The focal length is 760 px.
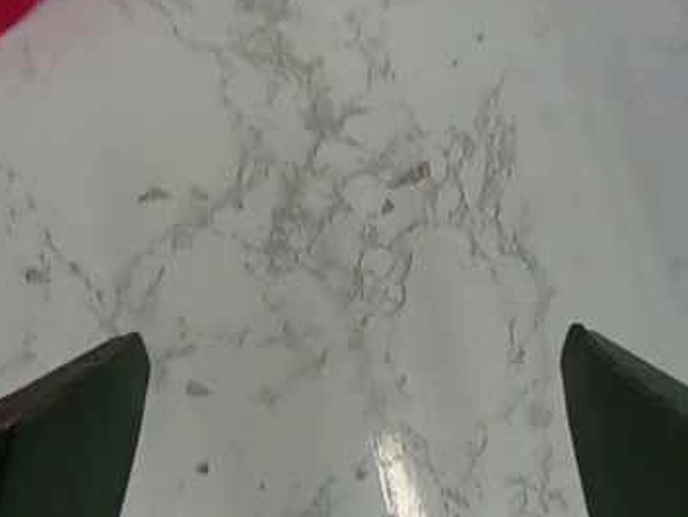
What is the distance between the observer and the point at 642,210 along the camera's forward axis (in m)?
0.412

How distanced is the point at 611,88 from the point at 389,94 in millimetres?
132

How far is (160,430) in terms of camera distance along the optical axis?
0.330m

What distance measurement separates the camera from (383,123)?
38.8 cm

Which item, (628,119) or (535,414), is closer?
(535,414)

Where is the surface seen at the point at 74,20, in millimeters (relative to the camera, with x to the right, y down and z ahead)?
(-128, -113, 363)

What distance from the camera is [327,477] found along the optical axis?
13.48 inches

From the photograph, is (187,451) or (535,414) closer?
(187,451)

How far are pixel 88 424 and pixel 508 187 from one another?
0.310m

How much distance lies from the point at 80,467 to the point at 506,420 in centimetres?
28.2

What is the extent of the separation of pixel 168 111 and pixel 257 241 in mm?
76

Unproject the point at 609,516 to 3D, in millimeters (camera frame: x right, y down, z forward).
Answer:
(43, 42, 122)

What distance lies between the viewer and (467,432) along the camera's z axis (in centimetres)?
36.2

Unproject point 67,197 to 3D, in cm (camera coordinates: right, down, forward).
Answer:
(-12.4, -2.8, 34.4)

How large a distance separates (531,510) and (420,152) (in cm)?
18.3

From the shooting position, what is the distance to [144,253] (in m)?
0.346

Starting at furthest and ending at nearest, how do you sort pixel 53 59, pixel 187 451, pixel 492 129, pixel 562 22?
pixel 562 22 > pixel 492 129 > pixel 53 59 > pixel 187 451

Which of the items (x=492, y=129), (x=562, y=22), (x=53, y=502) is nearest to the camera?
(x=53, y=502)

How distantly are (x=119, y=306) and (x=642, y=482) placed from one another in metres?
0.271

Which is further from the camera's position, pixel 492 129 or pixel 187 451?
pixel 492 129

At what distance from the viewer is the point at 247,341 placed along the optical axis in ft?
1.141

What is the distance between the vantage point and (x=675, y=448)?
95 mm

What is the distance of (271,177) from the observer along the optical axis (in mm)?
368
